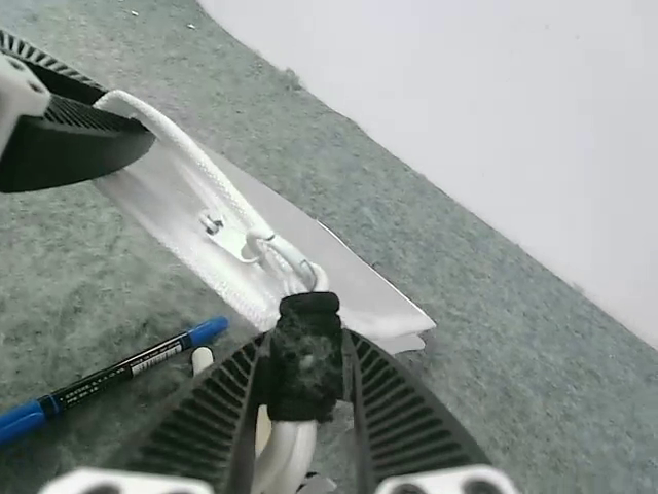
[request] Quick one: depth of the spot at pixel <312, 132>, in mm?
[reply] Roughly 484 millimeters.
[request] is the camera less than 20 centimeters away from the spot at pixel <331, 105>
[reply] No.
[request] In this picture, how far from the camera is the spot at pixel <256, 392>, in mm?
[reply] Around 111 millimeters.
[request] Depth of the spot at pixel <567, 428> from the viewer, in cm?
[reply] I'd estimate 31.6 centimeters.
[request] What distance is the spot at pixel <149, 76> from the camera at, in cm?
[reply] Depth: 44.4 centimeters.
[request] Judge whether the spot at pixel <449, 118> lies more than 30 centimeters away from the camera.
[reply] Yes.
